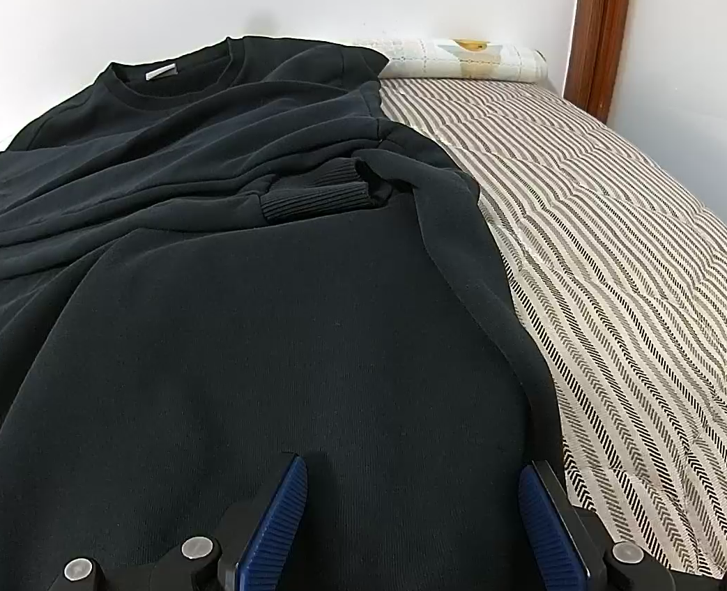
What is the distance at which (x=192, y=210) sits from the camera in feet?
0.630

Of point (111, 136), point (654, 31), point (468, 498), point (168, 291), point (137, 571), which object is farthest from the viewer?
point (654, 31)

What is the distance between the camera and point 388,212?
0.180m

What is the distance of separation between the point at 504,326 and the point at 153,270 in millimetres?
130

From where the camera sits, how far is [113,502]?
0.093 m

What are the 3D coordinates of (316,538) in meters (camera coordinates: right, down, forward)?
(-0.013, 0.058, 0.091)

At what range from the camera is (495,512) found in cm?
9.1

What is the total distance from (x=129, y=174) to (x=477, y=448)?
0.250 metres

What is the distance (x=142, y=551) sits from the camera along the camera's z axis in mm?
85

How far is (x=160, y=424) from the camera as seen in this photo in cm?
11.0

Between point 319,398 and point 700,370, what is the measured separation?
148mm

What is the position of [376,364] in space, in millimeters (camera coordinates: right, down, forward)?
(4, 20, 124)

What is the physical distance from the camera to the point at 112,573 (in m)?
0.062

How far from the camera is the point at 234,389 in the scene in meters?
0.122

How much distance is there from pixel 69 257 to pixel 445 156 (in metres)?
0.199

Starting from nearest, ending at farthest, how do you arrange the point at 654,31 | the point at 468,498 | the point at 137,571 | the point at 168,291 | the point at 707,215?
the point at 137,571 → the point at 468,498 → the point at 168,291 → the point at 707,215 → the point at 654,31

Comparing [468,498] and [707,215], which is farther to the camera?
[707,215]

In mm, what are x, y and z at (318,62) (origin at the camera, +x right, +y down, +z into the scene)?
(-44, -212, 345)

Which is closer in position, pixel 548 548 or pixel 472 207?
pixel 548 548

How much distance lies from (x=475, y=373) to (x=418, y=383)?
17 mm

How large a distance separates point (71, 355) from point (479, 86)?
45.8 centimetres

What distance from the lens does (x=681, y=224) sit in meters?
0.217

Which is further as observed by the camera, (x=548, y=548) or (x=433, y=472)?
(x=433, y=472)
